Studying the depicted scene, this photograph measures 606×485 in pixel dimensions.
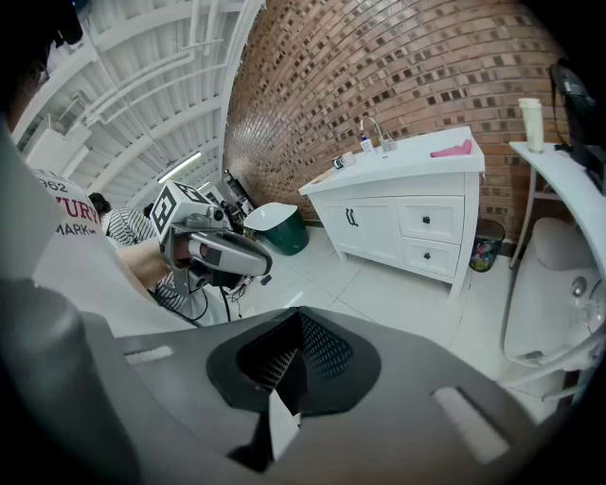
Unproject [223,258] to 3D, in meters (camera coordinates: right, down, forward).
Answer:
(-0.092, 0.023, 0.154)

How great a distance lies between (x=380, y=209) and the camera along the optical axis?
696 millimetres

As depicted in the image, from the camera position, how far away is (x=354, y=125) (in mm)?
939

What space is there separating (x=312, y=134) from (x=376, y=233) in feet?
3.88

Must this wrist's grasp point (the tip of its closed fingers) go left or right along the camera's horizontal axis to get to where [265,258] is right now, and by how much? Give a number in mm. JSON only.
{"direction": "left", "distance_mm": 37}

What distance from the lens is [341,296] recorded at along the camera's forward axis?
1.02 metres

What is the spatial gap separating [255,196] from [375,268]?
3.38 m

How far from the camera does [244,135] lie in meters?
2.19

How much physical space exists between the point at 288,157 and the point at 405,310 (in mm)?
2016

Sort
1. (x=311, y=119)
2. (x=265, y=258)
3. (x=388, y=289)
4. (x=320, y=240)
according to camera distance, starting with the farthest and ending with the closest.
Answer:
1. (x=320, y=240)
2. (x=311, y=119)
3. (x=388, y=289)
4. (x=265, y=258)

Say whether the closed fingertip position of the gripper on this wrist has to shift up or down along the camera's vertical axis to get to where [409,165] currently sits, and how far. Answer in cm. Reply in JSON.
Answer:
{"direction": "up", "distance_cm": 32.4}

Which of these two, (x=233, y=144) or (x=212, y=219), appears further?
(x=233, y=144)

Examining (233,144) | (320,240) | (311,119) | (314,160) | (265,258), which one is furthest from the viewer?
(233,144)

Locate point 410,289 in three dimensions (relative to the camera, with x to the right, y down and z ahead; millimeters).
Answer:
(676, 322, 744)

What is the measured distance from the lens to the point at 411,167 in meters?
0.42

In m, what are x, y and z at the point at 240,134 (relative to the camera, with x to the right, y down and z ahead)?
(-1.170, -1.980, 2.248)

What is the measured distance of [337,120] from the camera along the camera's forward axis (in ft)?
3.30

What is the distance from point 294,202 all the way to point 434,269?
204.6 cm

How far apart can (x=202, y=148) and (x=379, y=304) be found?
4.61 metres

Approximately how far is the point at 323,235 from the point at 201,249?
5.948 feet

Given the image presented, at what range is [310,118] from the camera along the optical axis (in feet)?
3.85

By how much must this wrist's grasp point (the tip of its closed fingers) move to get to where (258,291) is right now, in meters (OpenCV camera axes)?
(-0.536, 0.597, 1.539)

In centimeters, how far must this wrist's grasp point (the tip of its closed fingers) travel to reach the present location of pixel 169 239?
18.9

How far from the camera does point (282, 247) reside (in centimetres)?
190.7

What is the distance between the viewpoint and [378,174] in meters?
0.56

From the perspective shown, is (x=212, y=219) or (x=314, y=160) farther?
(x=314, y=160)

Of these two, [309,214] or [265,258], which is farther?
[309,214]
